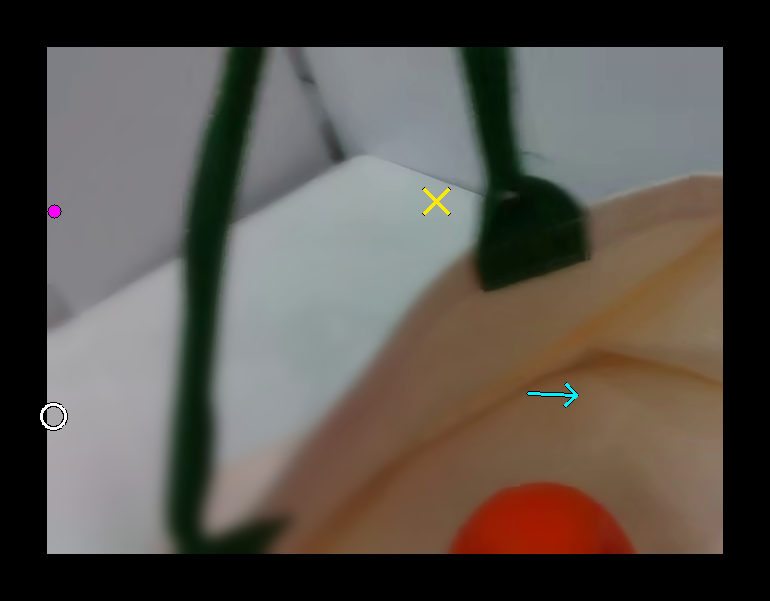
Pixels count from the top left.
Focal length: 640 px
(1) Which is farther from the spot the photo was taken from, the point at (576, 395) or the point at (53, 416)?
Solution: point at (53, 416)
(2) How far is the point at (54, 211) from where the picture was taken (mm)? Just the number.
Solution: 683
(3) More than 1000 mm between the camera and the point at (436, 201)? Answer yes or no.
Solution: No
